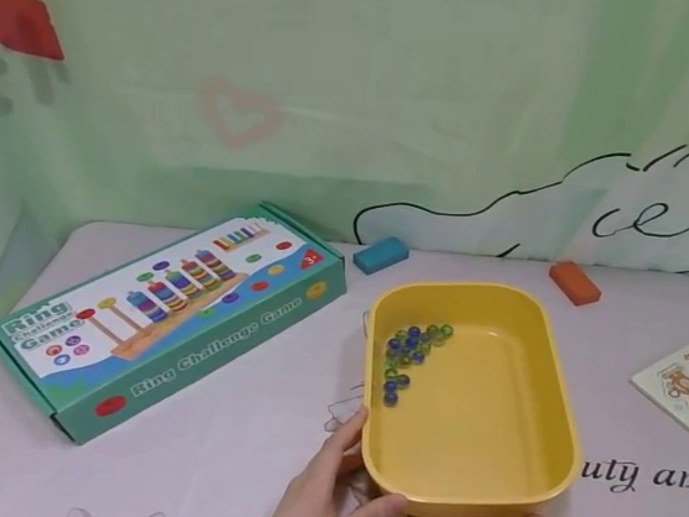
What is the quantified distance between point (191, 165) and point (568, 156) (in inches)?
15.55

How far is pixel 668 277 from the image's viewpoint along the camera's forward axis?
2.177 ft

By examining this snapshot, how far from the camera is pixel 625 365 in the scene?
55.3 cm

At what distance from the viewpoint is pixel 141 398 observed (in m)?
0.528

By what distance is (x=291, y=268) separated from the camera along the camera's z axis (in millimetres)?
611

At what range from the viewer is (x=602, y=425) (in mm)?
502

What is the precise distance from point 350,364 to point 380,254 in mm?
161

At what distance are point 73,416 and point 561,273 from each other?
20.09 inches

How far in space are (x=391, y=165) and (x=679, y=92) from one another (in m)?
0.267

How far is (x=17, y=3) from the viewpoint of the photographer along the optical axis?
0.608m

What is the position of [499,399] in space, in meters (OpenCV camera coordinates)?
(0.142, 0.143, 0.522)

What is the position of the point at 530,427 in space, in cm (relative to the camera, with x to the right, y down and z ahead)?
(16.4, 16.3, 49.3)

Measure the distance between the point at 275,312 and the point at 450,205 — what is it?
0.226m

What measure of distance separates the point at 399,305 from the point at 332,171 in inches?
6.97

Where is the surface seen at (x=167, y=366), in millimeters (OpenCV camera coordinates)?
(-157, 107, 533)

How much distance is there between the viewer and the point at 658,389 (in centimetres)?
52.5

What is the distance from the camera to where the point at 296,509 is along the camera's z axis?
38.9 cm

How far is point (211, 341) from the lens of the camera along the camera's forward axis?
0.555 m
